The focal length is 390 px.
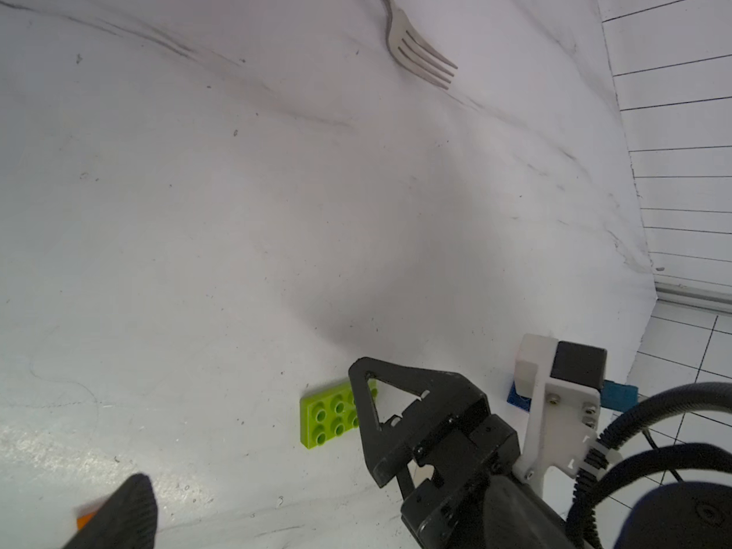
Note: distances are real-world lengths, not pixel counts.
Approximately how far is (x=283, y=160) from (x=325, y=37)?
0.242 ft

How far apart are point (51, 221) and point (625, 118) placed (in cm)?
68.5

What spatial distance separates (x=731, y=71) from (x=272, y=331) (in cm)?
57.9

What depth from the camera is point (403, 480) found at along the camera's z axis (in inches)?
8.44

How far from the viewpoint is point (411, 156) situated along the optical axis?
0.305m

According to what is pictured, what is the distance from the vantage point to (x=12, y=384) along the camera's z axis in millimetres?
154

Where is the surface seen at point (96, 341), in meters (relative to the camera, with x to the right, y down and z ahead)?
(-0.129, 0.030, 0.174)

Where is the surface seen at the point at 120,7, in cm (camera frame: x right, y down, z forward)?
(-10.7, -10.9, 15.9)

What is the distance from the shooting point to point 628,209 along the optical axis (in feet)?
2.232

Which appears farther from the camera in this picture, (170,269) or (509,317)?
(509,317)

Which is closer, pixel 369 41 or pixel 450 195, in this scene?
pixel 369 41

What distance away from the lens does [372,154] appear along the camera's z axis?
10.92 inches

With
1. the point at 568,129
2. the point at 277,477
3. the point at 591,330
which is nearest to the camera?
the point at 277,477

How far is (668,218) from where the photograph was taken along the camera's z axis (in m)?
0.709

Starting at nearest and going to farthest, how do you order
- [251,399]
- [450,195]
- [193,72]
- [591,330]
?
[193,72]
[251,399]
[450,195]
[591,330]

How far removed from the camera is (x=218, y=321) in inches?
8.56

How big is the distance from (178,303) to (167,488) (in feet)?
0.334

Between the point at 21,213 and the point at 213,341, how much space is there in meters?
0.108

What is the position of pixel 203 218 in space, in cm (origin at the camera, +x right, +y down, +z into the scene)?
(-8.7, -2.8, 20.0)

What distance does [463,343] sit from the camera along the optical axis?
408mm

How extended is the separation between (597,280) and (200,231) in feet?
2.026

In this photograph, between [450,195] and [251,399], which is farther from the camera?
[450,195]

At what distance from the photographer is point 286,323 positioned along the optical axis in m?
0.251
